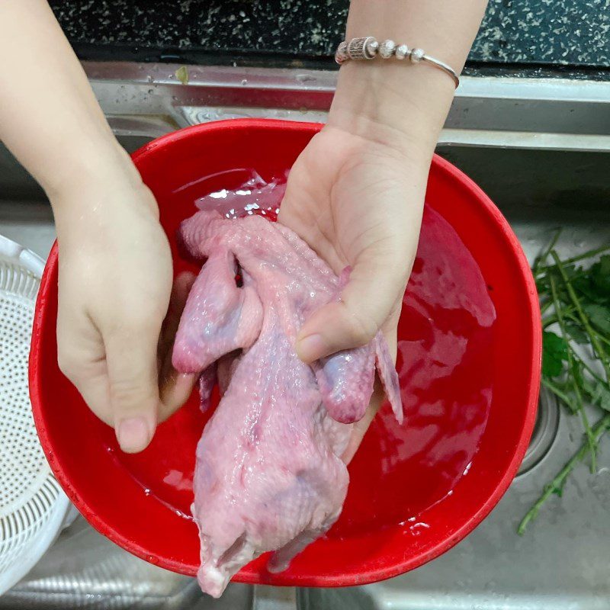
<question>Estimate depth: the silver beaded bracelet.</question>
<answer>0.407 m, roughly.</answer>
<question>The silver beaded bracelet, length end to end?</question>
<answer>close to 0.061 m</answer>
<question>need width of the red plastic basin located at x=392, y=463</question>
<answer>Around 0.278 m across.</answer>
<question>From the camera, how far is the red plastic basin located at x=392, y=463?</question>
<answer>It's 0.455 m away.</answer>
